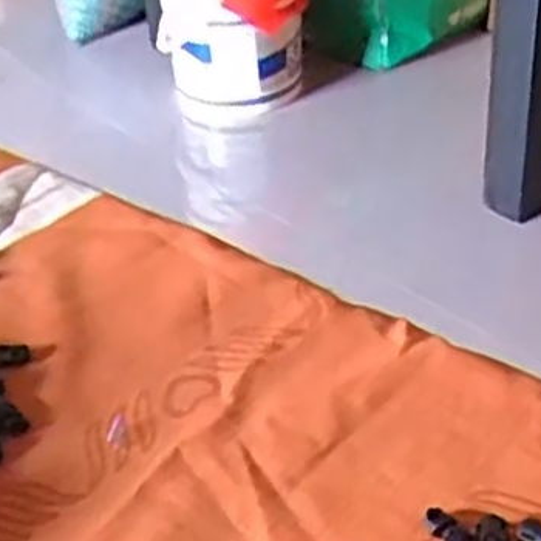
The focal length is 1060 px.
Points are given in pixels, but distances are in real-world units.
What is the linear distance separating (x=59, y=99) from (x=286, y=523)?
1584 mm

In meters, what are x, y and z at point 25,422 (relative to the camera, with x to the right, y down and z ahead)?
(-0.129, 0.080, 0.550)

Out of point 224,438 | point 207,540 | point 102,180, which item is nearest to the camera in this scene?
point 207,540

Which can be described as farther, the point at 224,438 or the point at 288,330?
the point at 288,330

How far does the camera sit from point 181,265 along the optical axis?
65.7 cm

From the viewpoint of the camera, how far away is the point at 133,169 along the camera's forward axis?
1.957m

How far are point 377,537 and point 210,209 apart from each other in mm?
1526

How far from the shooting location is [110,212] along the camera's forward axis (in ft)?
2.323

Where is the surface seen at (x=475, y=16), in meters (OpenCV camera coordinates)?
(0.370, -0.458, 1.981)

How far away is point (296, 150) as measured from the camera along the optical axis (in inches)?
73.70

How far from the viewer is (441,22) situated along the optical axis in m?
2.006

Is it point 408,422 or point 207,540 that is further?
point 408,422

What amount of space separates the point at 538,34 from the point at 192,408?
3.142ft

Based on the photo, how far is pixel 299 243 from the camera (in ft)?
6.527

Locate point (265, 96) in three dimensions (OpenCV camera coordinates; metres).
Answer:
(-0.010, -0.291, 1.826)

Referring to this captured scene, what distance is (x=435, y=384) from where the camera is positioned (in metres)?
0.548

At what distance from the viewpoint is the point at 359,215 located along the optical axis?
194.0 cm

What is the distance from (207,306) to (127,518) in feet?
0.550

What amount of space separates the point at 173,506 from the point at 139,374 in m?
0.108

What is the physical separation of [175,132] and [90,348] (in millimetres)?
1327

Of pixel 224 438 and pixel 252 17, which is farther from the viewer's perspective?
pixel 252 17

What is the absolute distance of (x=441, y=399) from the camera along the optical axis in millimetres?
541

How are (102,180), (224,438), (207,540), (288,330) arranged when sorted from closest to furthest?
(207,540) → (224,438) → (288,330) → (102,180)
